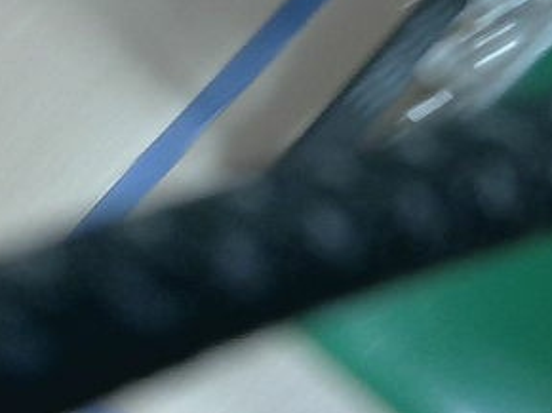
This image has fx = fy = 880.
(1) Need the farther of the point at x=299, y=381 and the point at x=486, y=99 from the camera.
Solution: The point at x=299, y=381.
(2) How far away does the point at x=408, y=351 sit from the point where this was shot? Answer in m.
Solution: Roughly 0.236 meters from the viewpoint.
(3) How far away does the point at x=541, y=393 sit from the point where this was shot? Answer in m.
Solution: 0.238 meters or so.
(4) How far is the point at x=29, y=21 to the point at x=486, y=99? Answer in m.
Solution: Somewhere around 0.151 meters.
